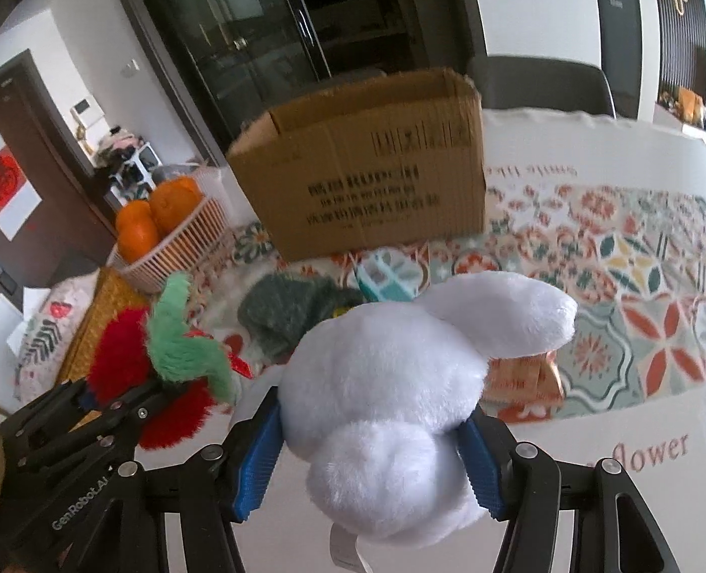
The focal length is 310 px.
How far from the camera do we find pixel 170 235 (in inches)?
14.76

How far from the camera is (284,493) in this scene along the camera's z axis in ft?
0.663

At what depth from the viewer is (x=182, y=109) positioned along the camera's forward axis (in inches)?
51.76

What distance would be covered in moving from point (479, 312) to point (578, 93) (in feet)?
2.483

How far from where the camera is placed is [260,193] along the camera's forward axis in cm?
28.8

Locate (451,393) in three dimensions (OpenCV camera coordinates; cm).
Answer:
(2.8, 3.0, 8.2)

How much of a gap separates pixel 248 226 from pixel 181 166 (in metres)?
1.446

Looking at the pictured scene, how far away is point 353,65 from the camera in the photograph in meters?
1.352

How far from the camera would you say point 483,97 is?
0.540 meters

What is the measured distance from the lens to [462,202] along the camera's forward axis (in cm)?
27.7

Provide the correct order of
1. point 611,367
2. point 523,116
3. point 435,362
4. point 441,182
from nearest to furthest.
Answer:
1. point 435,362
2. point 611,367
3. point 441,182
4. point 523,116

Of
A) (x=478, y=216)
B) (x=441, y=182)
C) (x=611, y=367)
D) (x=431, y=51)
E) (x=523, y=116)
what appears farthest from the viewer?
(x=431, y=51)

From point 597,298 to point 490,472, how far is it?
253mm

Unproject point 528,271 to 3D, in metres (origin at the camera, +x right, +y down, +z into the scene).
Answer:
(0.169, -0.017, 0.265)

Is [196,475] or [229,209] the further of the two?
[229,209]

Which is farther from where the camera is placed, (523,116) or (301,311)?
(523,116)

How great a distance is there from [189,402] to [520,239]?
32.5 cm

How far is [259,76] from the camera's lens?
4.235ft

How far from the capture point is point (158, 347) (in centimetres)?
11.4

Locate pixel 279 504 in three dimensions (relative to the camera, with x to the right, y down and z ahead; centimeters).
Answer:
(-6.1, 17.1, 19.6)

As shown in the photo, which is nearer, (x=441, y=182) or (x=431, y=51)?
(x=441, y=182)

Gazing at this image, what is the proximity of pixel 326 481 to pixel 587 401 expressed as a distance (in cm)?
21.8

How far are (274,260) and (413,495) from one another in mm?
349
